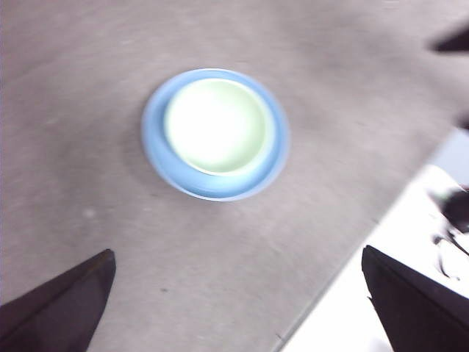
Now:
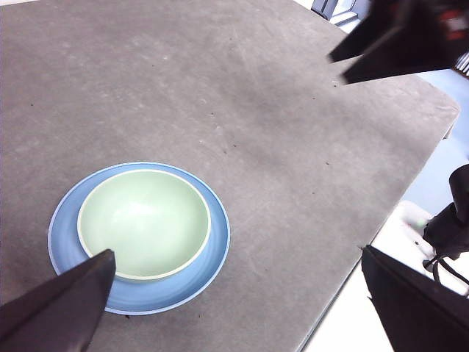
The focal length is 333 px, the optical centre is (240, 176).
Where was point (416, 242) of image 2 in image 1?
[433, 216]
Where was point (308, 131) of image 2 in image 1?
[346, 78]
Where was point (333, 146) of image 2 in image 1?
[370, 99]
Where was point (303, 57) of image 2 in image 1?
out of view
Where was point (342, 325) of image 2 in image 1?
[344, 295]
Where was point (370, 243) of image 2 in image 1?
[386, 216]
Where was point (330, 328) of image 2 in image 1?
[332, 297]
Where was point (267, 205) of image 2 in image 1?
[290, 176]
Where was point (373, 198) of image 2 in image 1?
[400, 164]
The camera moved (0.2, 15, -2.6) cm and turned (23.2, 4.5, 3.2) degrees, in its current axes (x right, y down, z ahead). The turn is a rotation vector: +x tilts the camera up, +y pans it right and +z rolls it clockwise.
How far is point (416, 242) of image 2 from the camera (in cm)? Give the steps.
Same point in image 1: (433, 216)
Lens distortion: small
Corrected for the turn = (433, 216) rotated by (-23.2, -4.5, -3.2) degrees = (428, 351)
Parallax in y = 351 - 242 = 109 px
Pixels from centre = 351 - 176 = 175 px
Depth = (focal length * move down - pixels from centre * move ahead) / parallax = (333 * 15 - 175 * (-2.6)) / 109 = (4995 - (-455)) / 109 = 5450 / 109 = 50.0 cm
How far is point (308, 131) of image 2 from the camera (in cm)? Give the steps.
Same point in image 1: (346, 78)
Lens distortion: small
Corrected for the turn = (346, 78) rotated by (-23.2, -4.5, -3.2) degrees = (313, 212)
Parallax in y = 212 - 131 = 81 px
Pixels from centre = 212 - 176 = 36 px
Depth = (focal length * move down - pixels from centre * move ahead) / parallax = (333 * 15 - 36 * (-2.6)) / 81 = (4995 - (-93.6)) / 81 = 5088.6 / 81 = 62.8 cm
